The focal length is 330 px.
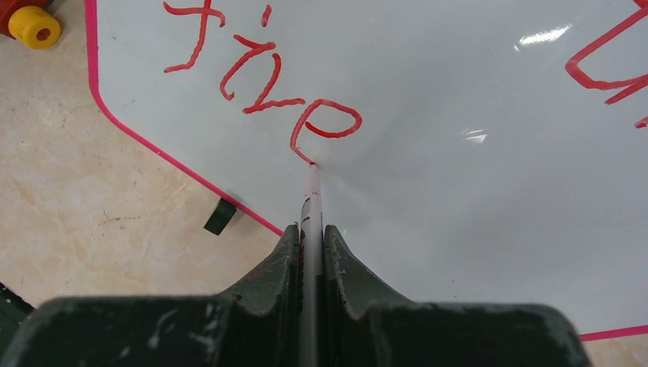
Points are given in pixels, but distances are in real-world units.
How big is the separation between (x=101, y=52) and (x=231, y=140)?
0.085 m

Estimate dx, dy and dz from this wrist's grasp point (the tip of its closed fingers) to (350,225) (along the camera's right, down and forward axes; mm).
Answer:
(21, 5, 68)

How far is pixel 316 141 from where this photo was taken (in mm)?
177

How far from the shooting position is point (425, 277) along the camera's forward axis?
229 mm

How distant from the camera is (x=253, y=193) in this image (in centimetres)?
22.8

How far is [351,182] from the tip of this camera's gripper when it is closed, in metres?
0.051

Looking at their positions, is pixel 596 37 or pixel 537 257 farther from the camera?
pixel 537 257

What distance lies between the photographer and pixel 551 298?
7.79 inches

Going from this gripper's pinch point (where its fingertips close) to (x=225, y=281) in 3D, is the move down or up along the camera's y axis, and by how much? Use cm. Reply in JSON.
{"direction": "down", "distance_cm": 6.0}

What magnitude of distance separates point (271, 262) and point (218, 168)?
0.144 meters

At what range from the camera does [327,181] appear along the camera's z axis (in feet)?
0.645

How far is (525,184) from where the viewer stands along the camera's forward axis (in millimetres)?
152

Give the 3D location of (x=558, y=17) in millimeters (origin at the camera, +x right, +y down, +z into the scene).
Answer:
(76, -55, 106)

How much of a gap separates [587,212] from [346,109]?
12.1cm

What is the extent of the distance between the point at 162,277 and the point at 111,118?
13.1 centimetres

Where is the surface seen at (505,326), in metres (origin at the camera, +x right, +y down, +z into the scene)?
(0.017, 0.014, 0.032)

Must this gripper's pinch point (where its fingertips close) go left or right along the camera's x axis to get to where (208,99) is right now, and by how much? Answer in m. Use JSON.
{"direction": "left", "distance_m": 0.060}

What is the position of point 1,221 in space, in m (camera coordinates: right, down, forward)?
(-0.247, 0.027, 0.250)

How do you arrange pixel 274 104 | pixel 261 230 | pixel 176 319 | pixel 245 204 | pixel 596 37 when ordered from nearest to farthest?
pixel 176 319, pixel 596 37, pixel 274 104, pixel 245 204, pixel 261 230

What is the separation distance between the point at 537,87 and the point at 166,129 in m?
0.201

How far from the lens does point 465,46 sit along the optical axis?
12.0 cm

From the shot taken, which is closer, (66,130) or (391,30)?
(391,30)

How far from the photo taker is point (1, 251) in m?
0.252

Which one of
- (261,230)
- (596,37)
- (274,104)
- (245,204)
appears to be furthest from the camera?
(261,230)

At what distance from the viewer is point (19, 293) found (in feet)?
0.841

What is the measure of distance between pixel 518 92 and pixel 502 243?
91 millimetres

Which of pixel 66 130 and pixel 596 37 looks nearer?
pixel 596 37
